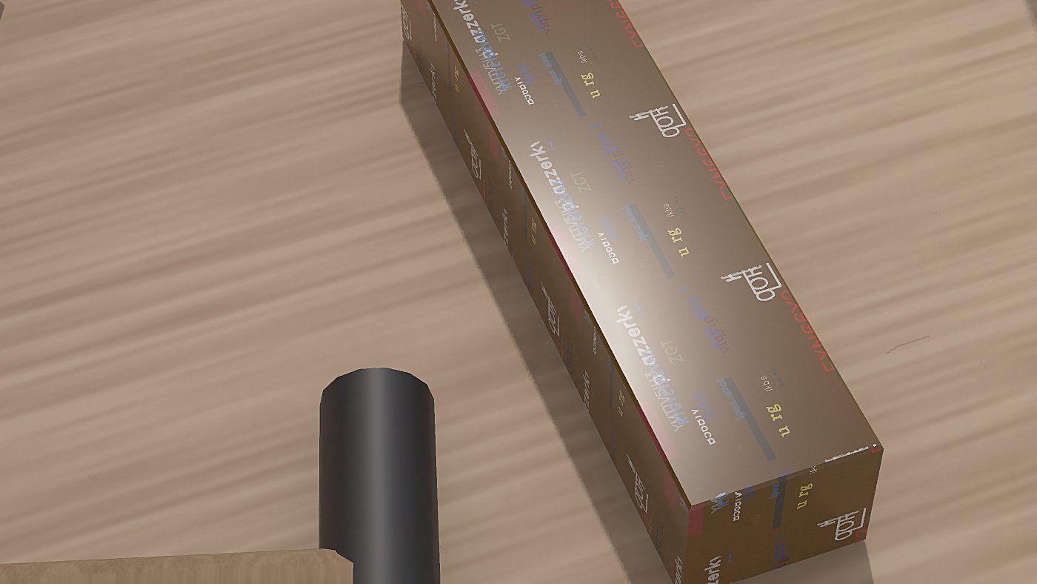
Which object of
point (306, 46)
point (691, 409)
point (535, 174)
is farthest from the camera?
point (306, 46)

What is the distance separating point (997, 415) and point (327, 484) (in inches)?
6.43

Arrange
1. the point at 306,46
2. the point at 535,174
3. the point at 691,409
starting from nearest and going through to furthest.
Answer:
the point at 691,409
the point at 535,174
the point at 306,46

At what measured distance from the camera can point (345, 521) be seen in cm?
49.1

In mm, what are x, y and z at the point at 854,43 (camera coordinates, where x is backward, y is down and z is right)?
(-621, -69, 93)

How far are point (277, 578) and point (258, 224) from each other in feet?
0.42

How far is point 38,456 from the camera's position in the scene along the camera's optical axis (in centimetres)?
53.3

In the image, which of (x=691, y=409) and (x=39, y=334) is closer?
(x=691, y=409)

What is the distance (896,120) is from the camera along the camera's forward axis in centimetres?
60.2

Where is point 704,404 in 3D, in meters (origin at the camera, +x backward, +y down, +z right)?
(-0.495, 0.025, 0.041)

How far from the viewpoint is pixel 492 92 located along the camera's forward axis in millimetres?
557

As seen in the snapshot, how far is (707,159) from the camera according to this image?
54.2cm

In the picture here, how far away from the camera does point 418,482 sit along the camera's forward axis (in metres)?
0.50

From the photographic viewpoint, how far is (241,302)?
1.847 feet

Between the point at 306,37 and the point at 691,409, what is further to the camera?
the point at 306,37

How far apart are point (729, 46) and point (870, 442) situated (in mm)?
168

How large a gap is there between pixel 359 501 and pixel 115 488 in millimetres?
69

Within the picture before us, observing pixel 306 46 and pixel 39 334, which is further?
pixel 306 46

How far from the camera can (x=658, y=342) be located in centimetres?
50.6

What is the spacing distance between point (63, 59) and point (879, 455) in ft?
0.86

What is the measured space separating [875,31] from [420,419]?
19.4cm

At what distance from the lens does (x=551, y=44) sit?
568 millimetres

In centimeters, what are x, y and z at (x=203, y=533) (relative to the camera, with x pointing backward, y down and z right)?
(-51.9, 5.6, -7.3)
